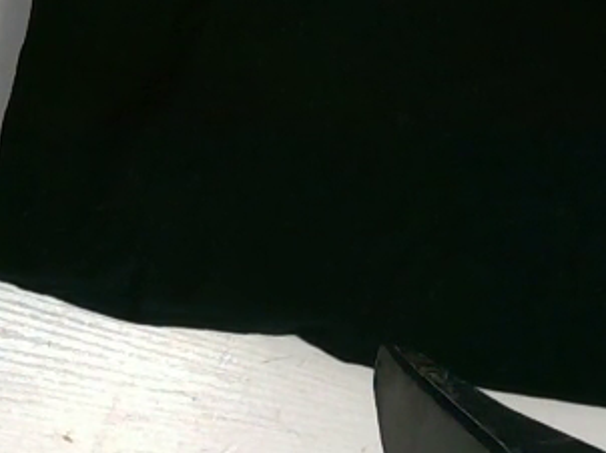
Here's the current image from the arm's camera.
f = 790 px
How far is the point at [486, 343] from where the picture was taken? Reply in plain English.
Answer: Approximately 31.5 centimeters.
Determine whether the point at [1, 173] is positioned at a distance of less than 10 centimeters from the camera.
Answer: No.
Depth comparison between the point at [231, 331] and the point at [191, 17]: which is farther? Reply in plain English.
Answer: That's the point at [231, 331].
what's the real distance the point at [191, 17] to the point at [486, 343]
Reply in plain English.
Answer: I'd say 17.0 centimeters.
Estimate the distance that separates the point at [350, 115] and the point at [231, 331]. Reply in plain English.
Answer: Best guess: 8.2 centimeters.
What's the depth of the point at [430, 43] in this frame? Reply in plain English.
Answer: The depth is 26.6 centimeters.
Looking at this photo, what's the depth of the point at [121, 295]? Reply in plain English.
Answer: Roughly 24.2 centimeters.
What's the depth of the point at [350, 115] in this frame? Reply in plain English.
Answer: The camera is 26.0 centimeters from the point at [350, 115].
